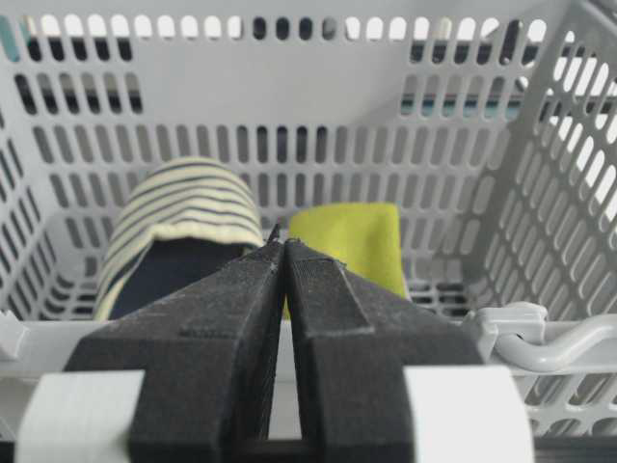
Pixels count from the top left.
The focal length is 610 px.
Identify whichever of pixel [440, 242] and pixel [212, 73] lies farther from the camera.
Pixel [440, 242].
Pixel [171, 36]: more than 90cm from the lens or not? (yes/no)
No.
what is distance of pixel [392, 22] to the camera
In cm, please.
43cm.
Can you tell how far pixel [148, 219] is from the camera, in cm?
43cm.
